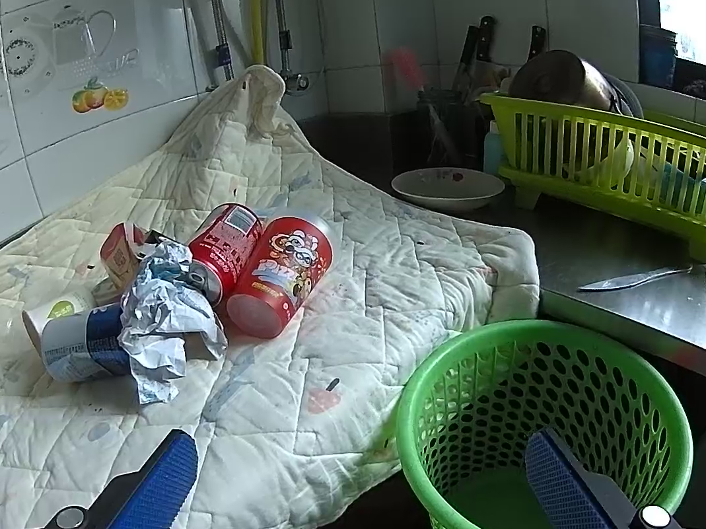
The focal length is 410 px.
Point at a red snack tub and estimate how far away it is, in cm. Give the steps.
Location: (290, 261)
Edges: (251, 258), (311, 290)
Span in the image = √((311 - 251)² + (290 - 258)²) = 68 px
True span ≈ 6.4 cm
Distance = focal length × true span / span in the image = 410 × 6.4 / 68 = 38.6 cm
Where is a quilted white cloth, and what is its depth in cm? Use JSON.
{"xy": [286, 448], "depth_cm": 27.4}
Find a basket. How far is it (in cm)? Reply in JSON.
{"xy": [499, 383], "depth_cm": 44.2}
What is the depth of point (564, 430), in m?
0.44
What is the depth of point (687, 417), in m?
0.35
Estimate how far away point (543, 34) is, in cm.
63.5
